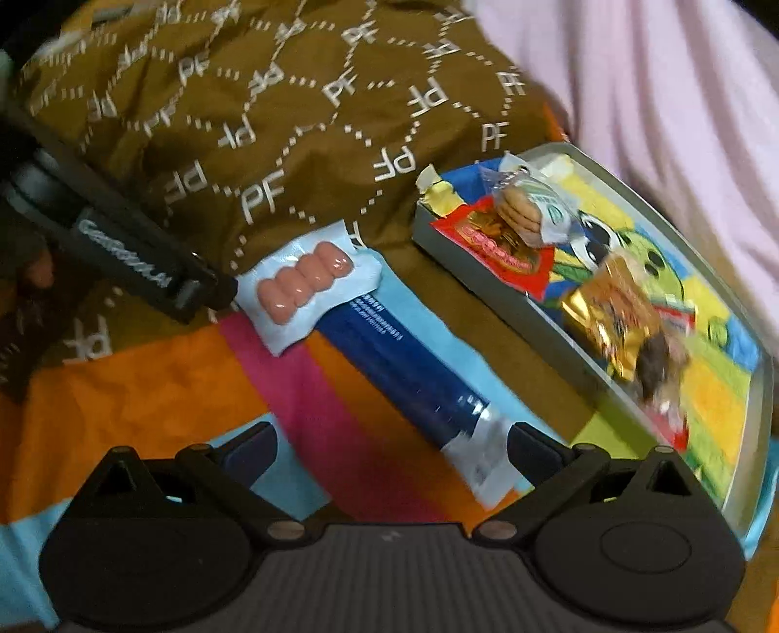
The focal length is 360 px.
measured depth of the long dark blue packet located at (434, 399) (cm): 18.8
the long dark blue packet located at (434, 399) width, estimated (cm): 3.6
